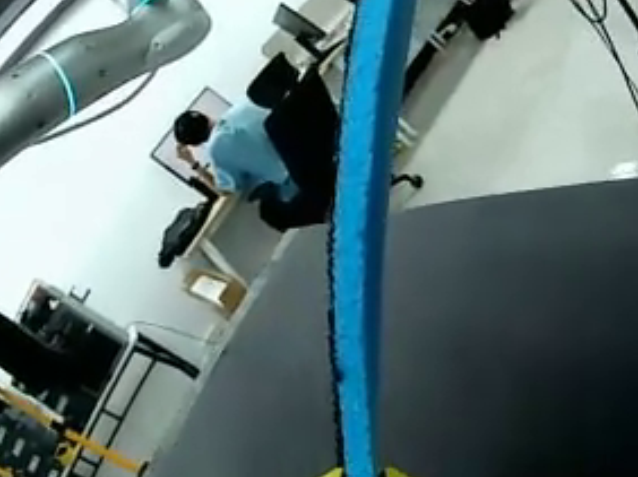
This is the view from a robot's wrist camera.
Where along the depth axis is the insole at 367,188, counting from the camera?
0.07 m

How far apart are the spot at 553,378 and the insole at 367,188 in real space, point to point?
0.26 m

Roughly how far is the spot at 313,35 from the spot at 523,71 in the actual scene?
1.42 m

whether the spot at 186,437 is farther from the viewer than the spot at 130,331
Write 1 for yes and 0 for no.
0

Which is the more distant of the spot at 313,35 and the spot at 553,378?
the spot at 313,35

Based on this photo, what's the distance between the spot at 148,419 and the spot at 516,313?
3.15 m

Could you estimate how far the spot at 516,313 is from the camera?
0.33 m

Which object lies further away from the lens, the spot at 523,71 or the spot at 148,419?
the spot at 148,419

